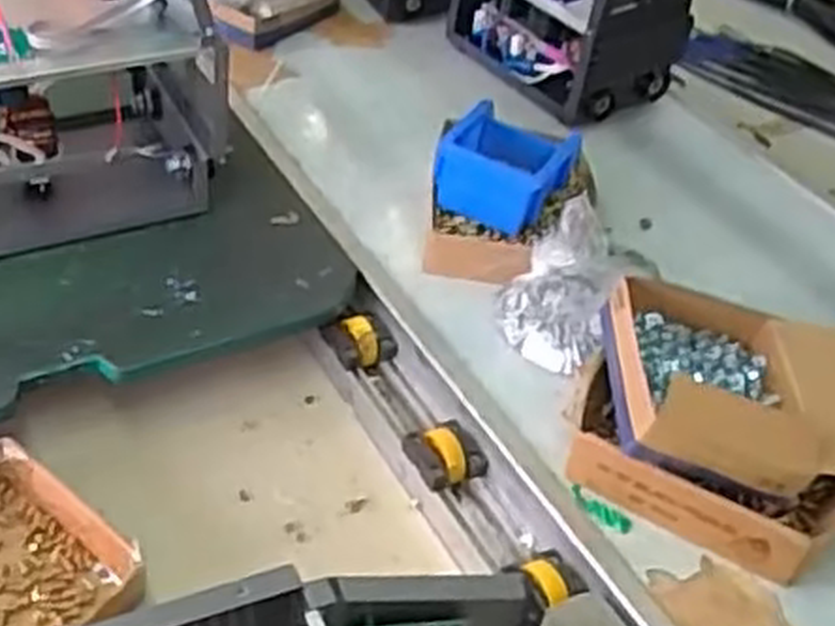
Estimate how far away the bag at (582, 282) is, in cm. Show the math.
Opposite edges: (600, 216), (505, 342)
Actual size ≈ 14.3 cm
Apparent size = √((600 − 505)² + (342 − 216)²) = 158 px
Focal length ≈ 1050 px
Depth = focal length × actual size / apparent size = 1050 × 14.3 / 158 = 95.0 cm
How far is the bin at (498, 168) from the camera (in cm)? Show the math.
Opposite edges: (440, 135), (564, 183)
Actual size ≈ 13.1 cm
Apparent size = √((564 − 440)² + (183 − 135)²) = 133 px
Depth = focal length × actual size / apparent size = 1050 × 13.1 / 133 = 103.4 cm
